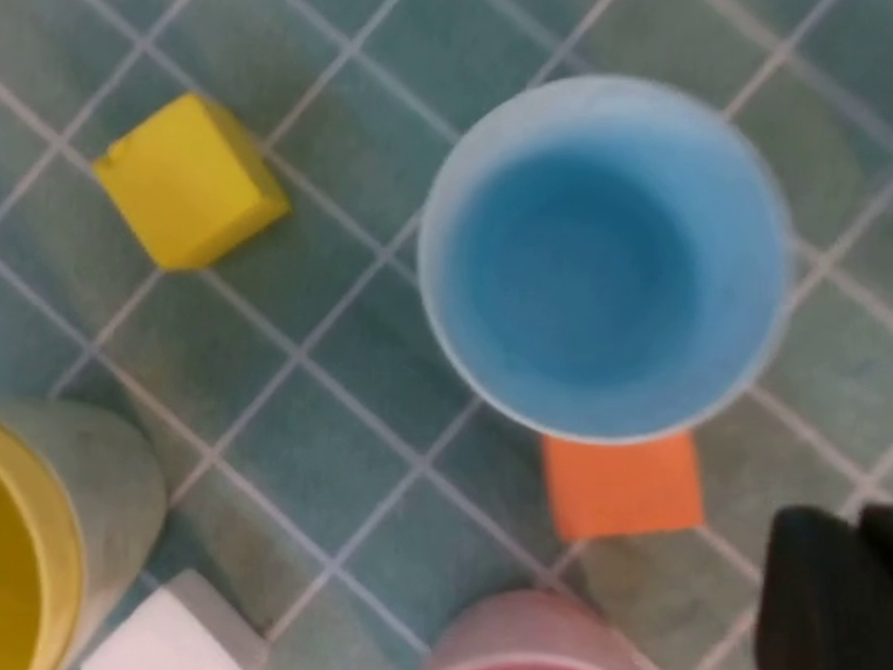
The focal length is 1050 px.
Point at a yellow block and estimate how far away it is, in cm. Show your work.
Pixel: (190, 185)
Edge pixels: (148, 120), (232, 246)
Apparent size = √((232 − 148)² + (246 − 120)²) = 151 px
Real size ≈ 4.1 cm
Depth = focal length × real size ÷ apparent size = 1050 × 4.1 ÷ 151 = 28.5 cm
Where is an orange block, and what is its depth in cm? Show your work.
Pixel: (640, 487)
Edge pixels: (549, 489), (698, 474)
Apparent size = √((698 − 549)² + (489 − 474)²) = 150 px
Real size ≈ 3.7 cm
Depth = focal length × real size ÷ apparent size = 1050 × 3.7 ÷ 150 = 25.9 cm
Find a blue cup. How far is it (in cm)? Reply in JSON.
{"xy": [606, 260], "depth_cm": 29.8}
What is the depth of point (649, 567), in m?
0.295
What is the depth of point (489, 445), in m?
0.298
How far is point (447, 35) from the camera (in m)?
0.307
